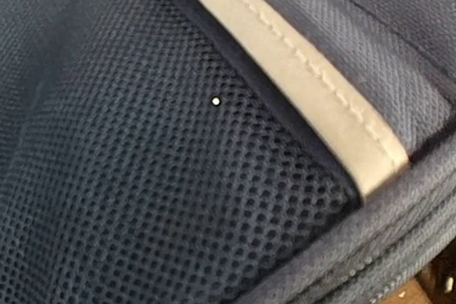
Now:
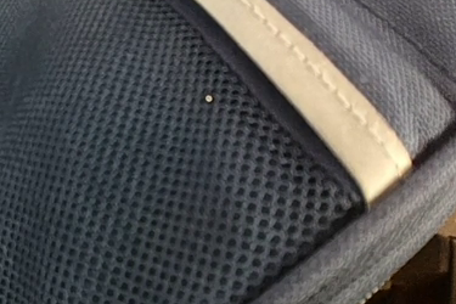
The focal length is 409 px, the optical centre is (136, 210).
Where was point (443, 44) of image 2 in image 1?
on the gripper
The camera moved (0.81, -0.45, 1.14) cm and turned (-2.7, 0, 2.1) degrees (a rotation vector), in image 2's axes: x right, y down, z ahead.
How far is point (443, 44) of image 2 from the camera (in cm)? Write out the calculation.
In image 1: it moves with the camera, so can't triangulate
Depth ≈ 5.8 cm
